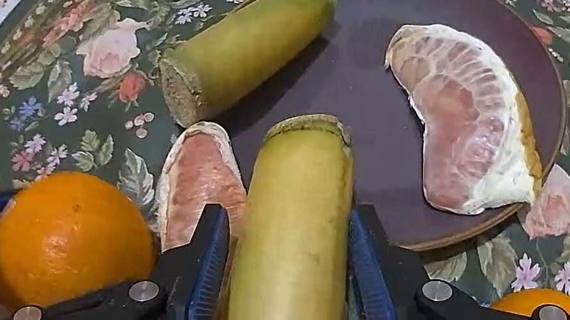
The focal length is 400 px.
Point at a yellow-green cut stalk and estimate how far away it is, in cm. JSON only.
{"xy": [206, 74], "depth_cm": 16.3}
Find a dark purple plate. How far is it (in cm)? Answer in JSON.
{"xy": [341, 77], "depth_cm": 21.0}
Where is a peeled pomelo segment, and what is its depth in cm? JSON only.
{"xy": [482, 163], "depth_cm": 14.4}
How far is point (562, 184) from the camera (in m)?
0.148
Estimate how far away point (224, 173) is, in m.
0.151
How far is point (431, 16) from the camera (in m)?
0.224
